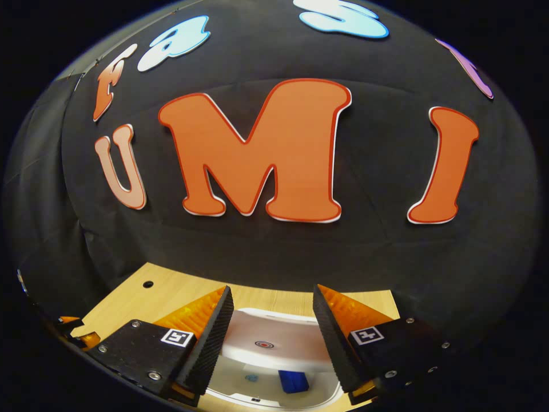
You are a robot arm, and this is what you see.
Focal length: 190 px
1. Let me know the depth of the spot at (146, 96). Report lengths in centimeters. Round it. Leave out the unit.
24
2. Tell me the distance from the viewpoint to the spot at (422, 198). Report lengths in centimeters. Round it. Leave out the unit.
24
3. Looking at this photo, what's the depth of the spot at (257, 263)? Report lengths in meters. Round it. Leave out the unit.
0.41
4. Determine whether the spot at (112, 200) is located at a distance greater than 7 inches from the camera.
Yes.
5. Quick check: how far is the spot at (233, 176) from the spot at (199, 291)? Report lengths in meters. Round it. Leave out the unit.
0.45
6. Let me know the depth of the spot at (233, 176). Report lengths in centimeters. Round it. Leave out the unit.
29
